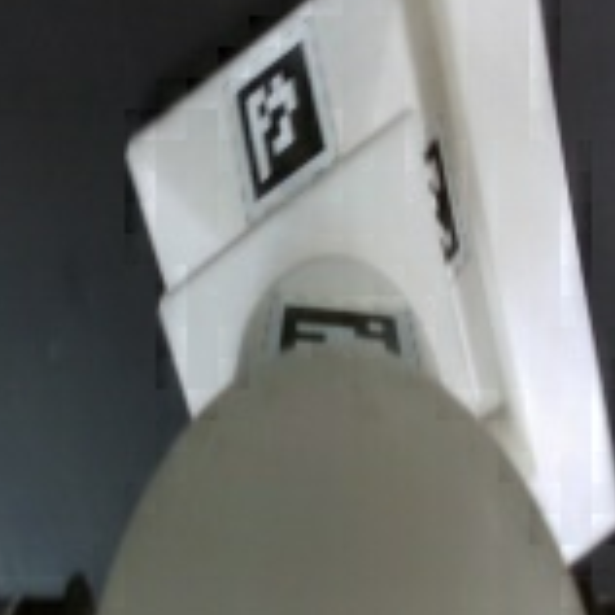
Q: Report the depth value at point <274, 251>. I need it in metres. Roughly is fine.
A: The depth is 0.12 metres.
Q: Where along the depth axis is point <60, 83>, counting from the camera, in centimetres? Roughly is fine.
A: 18 centimetres from the camera.
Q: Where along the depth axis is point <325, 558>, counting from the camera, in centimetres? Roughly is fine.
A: Roughly 7 centimetres from the viewpoint.
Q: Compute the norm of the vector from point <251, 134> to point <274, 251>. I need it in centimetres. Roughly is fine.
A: Close to 5 centimetres.
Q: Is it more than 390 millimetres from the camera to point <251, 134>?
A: nope
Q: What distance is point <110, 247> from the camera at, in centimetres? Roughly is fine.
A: Point <110, 247> sits about 19 centimetres away.
